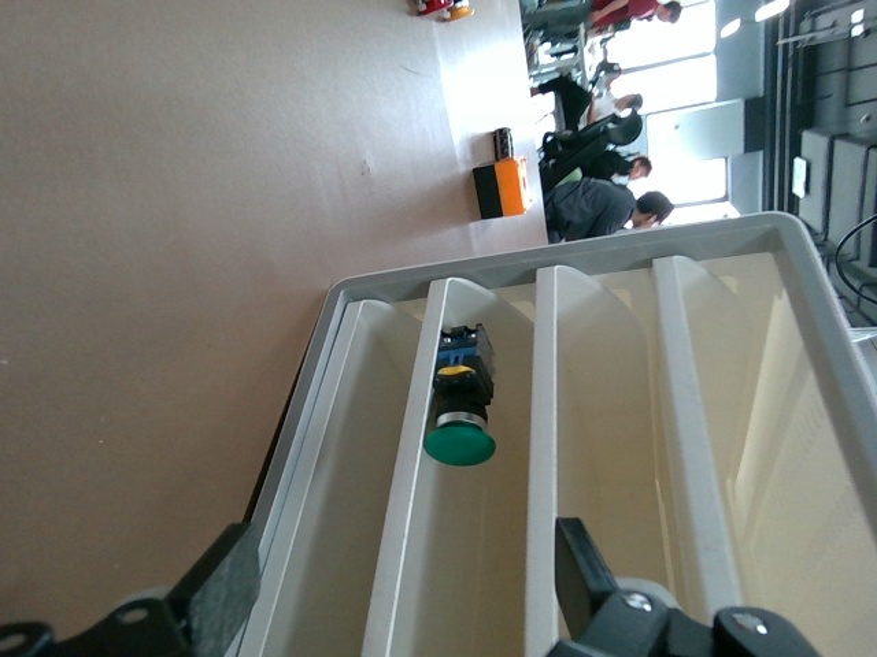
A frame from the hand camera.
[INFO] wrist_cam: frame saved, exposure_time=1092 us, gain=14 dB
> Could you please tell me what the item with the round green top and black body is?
A push button
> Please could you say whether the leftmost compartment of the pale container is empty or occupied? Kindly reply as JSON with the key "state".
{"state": "empty"}
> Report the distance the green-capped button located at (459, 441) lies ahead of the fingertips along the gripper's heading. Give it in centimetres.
Roughly 12.1 cm ahead of the tips.
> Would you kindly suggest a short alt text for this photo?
Green push button in a divided tray
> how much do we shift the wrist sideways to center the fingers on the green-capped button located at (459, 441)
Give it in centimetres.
Around 1.9 cm right.
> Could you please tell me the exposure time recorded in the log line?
The recorded exposure time is 1092 us.
